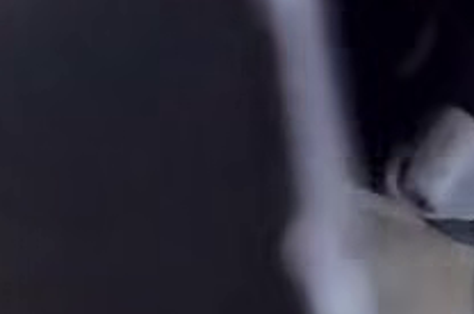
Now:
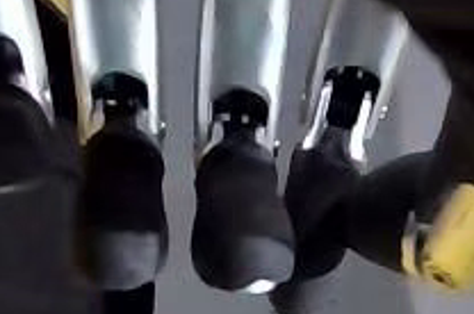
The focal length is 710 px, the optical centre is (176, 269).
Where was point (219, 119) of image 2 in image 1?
moved
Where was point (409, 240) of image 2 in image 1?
on the gripper
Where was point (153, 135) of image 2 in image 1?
moved
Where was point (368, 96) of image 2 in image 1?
moved
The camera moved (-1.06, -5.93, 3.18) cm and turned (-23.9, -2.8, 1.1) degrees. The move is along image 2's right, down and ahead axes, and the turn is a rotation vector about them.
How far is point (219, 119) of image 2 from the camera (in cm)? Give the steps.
Same point in image 1: it moved, so can't triangulate
Depth by eye ≈ 12.8 cm
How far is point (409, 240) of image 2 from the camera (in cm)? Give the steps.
Same point in image 1: it moves with the camera, so can't triangulate
Depth by eye ≈ 11.0 cm
